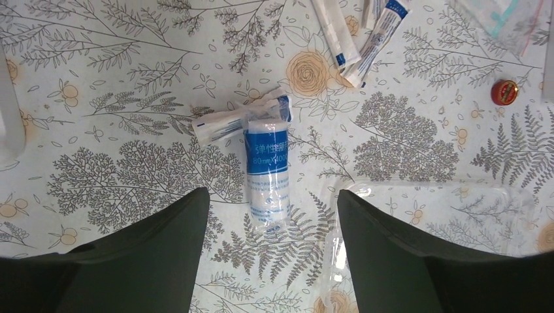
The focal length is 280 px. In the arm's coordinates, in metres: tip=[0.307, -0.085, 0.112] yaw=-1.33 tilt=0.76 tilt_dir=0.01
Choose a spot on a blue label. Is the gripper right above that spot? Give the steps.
Blue label: at (266, 145)
Spot straight below the gripper: (255, 170)
Offset right in the picture ≈ 0.008 m
Offset up in the picture ≈ 0.020 m
Picture right, in the arm's axes = (cos(yaw), sin(yaw)) = (cos(-1.33), sin(-1.33)) = (0.238, -0.971)
Picture up, in the arm's axes = (-sin(yaw), cos(yaw)) = (0.971, 0.238)
Move = offset right * picture right + offset up * picture up = 0.008 * (0.238, -0.971) + 0.020 * (0.971, 0.238) = (0.021, -0.003) m
New position = tip + move = (0.307, -0.085) + (0.021, -0.003) = (0.328, -0.088) m
Distance to move = sqrt(0.021^2 + (-0.003)^2) = 0.021 m
Lined up (within 0.02 m)? 0.021 >= 0.02, so no
